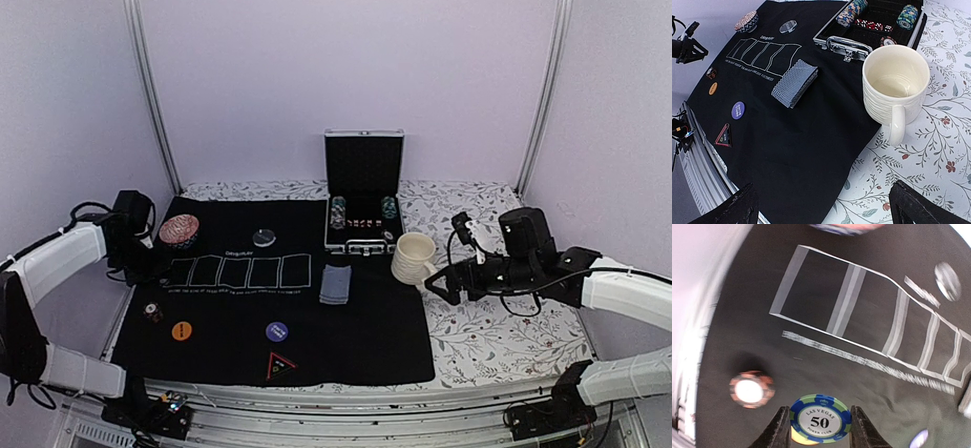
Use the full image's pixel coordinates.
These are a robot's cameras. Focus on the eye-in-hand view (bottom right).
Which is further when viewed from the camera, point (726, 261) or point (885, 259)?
point (885, 259)

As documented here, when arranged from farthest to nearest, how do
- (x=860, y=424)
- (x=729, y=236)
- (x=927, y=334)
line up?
(x=927, y=334)
(x=729, y=236)
(x=860, y=424)

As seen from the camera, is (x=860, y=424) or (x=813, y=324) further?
(x=813, y=324)

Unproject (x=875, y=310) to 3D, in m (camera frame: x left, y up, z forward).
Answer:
(-0.070, 0.030, 0.192)

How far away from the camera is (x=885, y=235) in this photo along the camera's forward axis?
0.630 ft

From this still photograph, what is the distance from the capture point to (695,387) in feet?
0.536

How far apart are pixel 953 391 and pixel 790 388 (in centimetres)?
30.2

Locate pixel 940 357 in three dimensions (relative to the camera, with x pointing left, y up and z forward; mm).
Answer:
(-200, -39, 211)

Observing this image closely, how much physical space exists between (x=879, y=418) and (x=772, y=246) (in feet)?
0.907

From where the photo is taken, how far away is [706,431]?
163 millimetres

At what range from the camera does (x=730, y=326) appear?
0.169 m

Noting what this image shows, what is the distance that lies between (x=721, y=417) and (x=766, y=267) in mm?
207

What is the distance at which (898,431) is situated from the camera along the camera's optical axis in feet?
0.673

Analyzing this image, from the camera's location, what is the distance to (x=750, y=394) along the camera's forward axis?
152 millimetres

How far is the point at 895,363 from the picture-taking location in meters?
0.198

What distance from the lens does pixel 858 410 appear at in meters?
0.080

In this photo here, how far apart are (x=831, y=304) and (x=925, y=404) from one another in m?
0.227
